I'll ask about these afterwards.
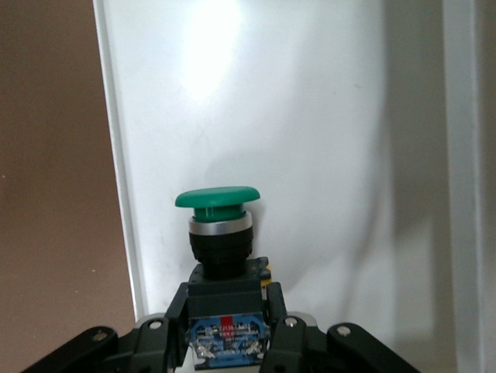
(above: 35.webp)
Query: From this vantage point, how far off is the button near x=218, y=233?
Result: The depth is 132 mm.
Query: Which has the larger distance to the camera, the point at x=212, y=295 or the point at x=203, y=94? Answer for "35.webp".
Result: The point at x=203, y=94, by depth.
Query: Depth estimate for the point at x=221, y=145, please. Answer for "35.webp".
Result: Depth: 165 mm.
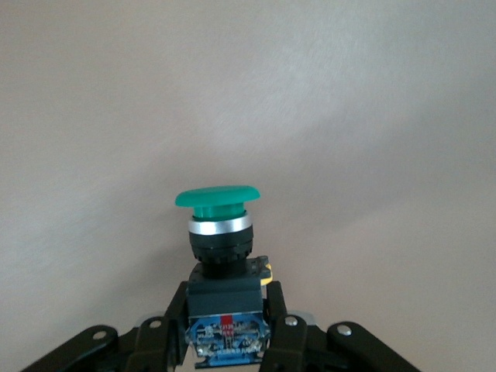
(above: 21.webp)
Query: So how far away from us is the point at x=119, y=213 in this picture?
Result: Estimated at 244 mm.
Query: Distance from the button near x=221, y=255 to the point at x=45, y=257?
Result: My estimate is 199 mm.
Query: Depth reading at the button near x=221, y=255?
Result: Around 135 mm.
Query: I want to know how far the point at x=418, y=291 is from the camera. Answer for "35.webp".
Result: It's about 175 mm away.
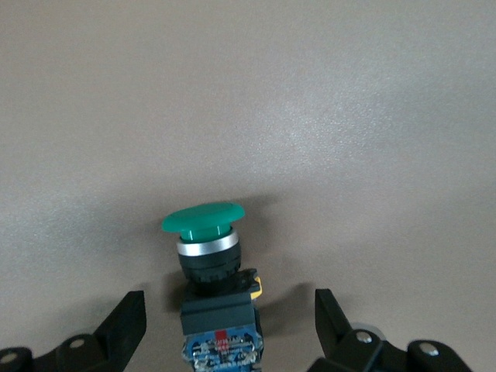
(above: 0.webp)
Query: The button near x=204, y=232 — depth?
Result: 139 mm or so.
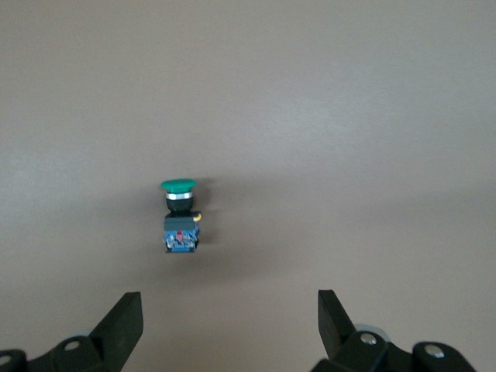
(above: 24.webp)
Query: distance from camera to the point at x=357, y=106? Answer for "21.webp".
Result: About 230 mm from the camera.
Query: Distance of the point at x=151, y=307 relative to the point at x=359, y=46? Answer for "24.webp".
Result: My estimate is 384 mm.
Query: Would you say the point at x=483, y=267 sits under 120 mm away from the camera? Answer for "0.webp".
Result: Nope
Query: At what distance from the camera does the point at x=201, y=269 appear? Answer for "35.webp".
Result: Looks like 147 mm.
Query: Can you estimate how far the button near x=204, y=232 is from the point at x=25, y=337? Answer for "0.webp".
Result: They're about 121 mm apart.
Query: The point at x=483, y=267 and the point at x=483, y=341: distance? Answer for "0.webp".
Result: The distance is about 41 mm.
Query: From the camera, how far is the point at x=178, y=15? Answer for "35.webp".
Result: The camera is 157 mm from the point at x=178, y=15.
